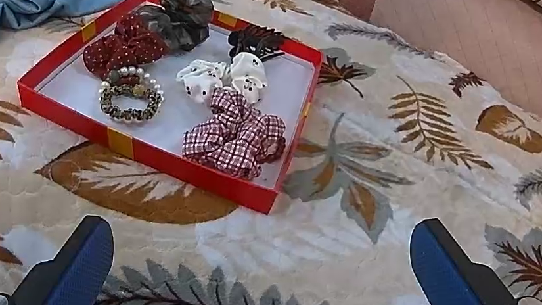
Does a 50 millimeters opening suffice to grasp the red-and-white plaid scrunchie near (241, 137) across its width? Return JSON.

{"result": false}

